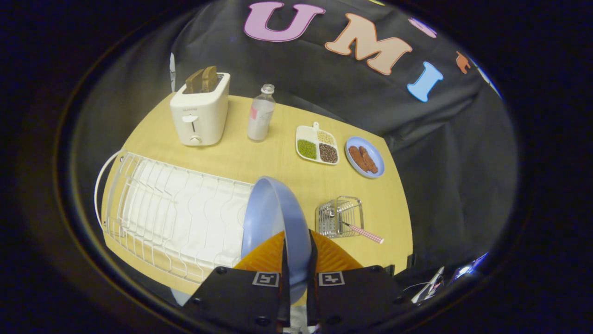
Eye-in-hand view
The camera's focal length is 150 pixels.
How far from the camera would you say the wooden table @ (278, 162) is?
43.3 cm
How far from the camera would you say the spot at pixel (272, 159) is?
43.2 cm
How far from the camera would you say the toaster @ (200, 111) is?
25.6 cm
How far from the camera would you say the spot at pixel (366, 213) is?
46.3 cm
